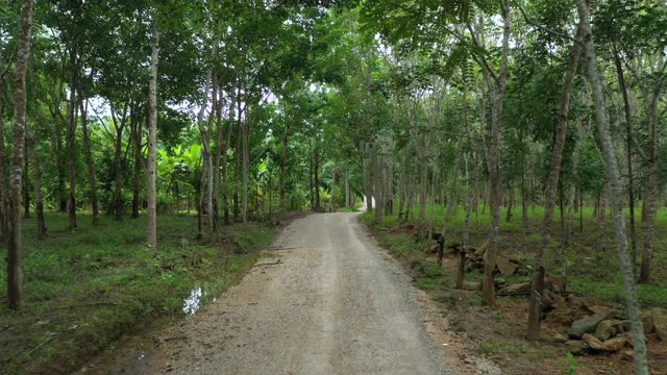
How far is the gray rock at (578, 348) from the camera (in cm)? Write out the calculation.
Endpoints: (565, 347), (589, 347)
Real size ≈ 34.5 cm
Size in the image = 589 − 565 = 24 px
Focal length ≈ 420 px
Depth = focal length × real size ÷ size in the image = 420 × 34.5 ÷ 24 = 603.8 cm
